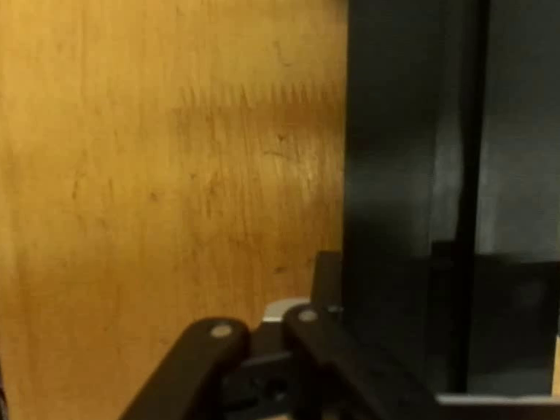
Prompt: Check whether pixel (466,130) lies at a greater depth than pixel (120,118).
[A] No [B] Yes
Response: [A]

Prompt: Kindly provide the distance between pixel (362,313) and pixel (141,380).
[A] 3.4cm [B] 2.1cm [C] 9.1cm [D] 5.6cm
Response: [C]

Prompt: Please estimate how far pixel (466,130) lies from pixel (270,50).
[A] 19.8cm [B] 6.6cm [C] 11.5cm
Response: [B]

